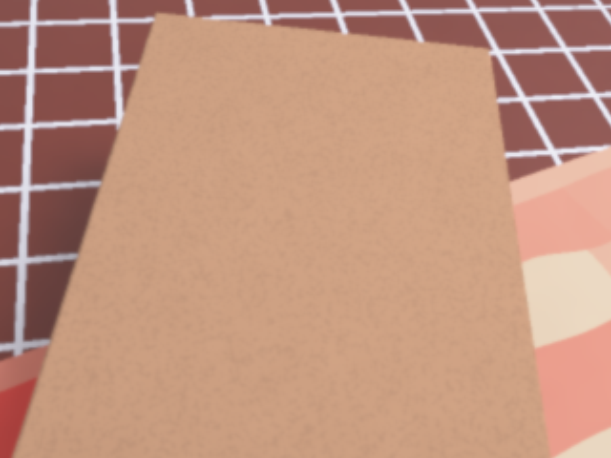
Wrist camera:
Operator: How far apart, point to point, are the box at (291, 340) and the surface at (398, 44), in inches? Just the number.
Robot: 4.7
Operator: Calculate the distance from the surface at (266, 100) to the surface at (539, 436). [inches] Just the number.
Robot: 4.8
Operator: Would you say the surface at (266, 100) or the box at (291, 340) is farther from the camera?
Robot: surface at (266, 100)
Operator: camera distance: the surface at (398, 44) less than the surface at (539, 436)? Yes or no?
Robot: No
